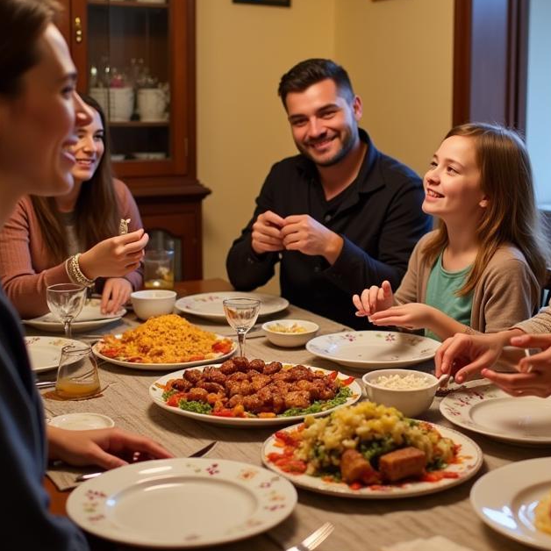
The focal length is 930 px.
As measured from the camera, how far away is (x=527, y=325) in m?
1.83

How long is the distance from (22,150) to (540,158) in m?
3.63

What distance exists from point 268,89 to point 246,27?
12.5 inches

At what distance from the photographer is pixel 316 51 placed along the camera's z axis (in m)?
4.77

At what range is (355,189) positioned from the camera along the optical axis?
111 inches

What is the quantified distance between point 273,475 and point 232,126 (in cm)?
351

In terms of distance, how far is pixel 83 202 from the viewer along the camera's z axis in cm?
271

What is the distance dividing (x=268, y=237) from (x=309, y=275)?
278mm

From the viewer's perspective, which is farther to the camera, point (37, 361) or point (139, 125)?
point (139, 125)

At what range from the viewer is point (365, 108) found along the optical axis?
181 inches

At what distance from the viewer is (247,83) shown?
4.62m

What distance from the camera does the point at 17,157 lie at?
1094 millimetres

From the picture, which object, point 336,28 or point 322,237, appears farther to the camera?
point 336,28

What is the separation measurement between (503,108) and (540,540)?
3.16 meters

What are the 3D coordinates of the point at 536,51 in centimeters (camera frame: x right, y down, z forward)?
(122, -105, 426)

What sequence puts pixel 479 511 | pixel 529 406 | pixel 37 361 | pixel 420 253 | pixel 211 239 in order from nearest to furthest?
pixel 479 511
pixel 529 406
pixel 37 361
pixel 420 253
pixel 211 239

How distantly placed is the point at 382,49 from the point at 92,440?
11.1 feet

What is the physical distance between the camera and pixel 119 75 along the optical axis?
402cm

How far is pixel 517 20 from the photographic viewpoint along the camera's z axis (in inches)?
155

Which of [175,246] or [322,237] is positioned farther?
[175,246]

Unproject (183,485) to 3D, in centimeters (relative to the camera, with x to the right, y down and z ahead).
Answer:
(-12, 28, 126)

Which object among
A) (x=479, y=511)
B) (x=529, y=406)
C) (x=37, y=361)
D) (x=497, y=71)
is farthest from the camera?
(x=497, y=71)

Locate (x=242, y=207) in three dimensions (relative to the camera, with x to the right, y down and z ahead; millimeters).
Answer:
(-165, -343, 4717)
